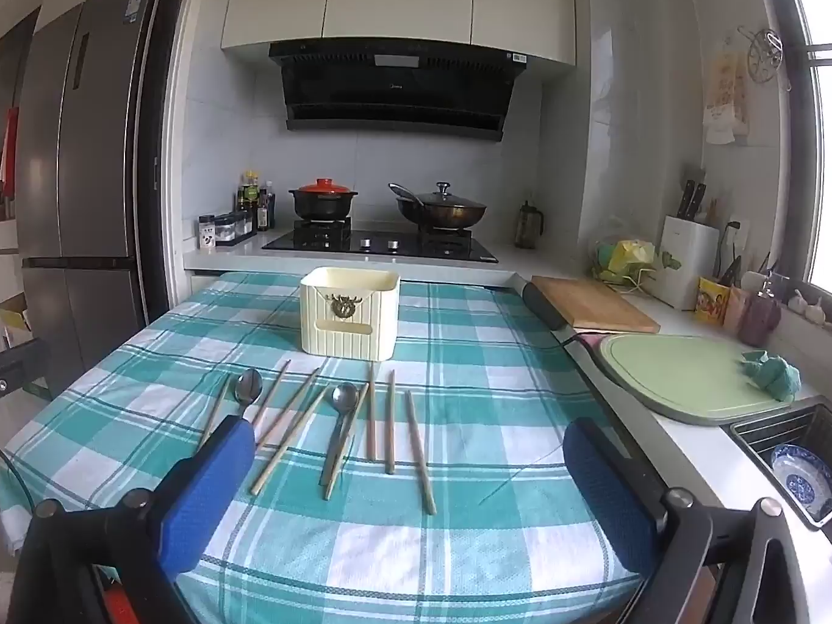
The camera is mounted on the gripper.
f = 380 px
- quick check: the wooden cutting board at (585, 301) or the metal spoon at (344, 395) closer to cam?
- The metal spoon
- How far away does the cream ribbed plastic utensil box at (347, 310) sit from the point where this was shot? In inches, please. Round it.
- ~24 inches
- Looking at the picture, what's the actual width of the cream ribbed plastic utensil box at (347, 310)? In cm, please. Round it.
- ~16 centimetres
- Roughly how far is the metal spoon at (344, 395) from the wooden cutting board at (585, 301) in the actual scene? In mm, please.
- ~570 millimetres
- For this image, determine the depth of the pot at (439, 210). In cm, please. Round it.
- ~118 centimetres
